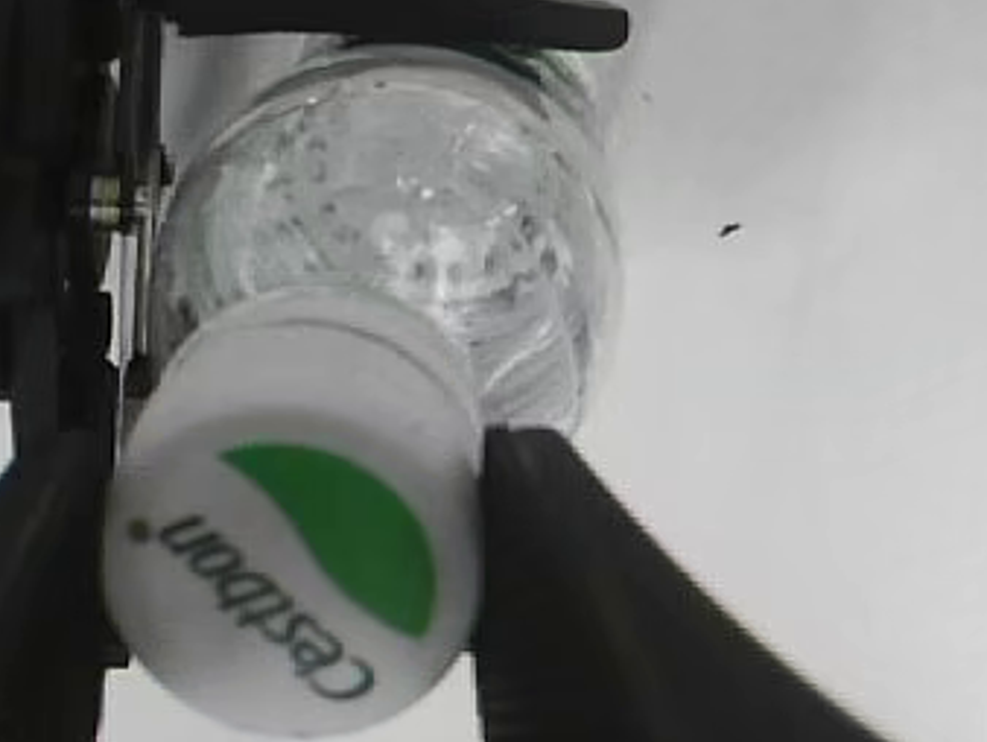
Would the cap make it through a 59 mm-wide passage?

yes

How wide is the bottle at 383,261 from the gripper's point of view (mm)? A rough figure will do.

52 mm

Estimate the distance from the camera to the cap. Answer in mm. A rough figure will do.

109 mm

